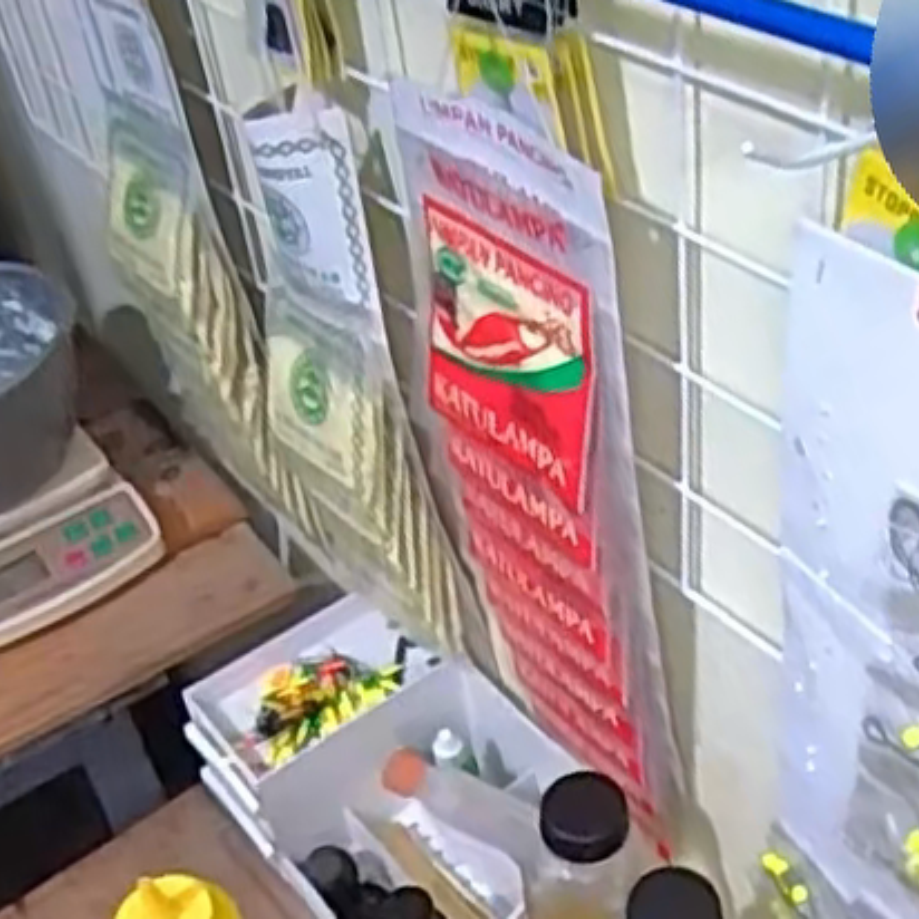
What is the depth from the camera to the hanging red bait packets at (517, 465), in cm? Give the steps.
Edges: (396, 84), (671, 852)
True size across the view ≈ 35.6 cm
Size in the image = sqrt((671 - 396)^2 + (852 - 84)^2) = 816 px
Focal length ≈ 1360 px
Distance from the camera = focal length * true size / size in the image = 1360 * 35.6 / 816 = 59.3 cm
